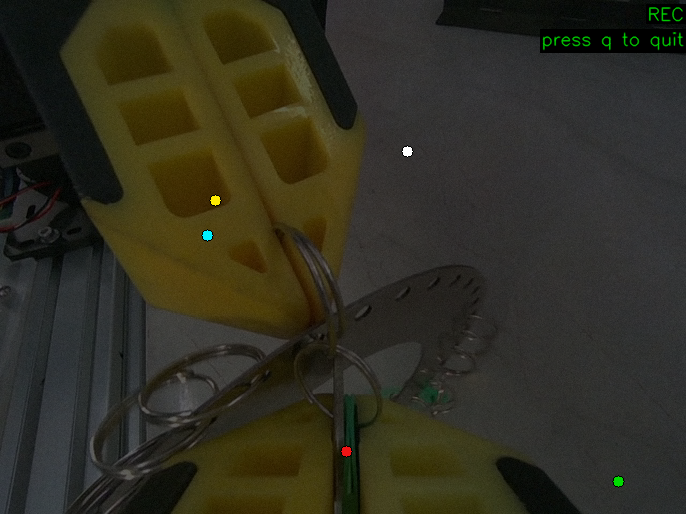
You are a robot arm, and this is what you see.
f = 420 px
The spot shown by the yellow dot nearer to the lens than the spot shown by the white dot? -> yes
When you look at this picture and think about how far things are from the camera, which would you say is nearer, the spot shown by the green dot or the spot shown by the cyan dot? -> the spot shown by the cyan dot
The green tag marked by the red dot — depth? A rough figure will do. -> 3 inches
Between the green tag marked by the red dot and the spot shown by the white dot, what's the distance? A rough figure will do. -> 12 inches
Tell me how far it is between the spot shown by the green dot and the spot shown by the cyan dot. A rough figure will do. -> 9 inches
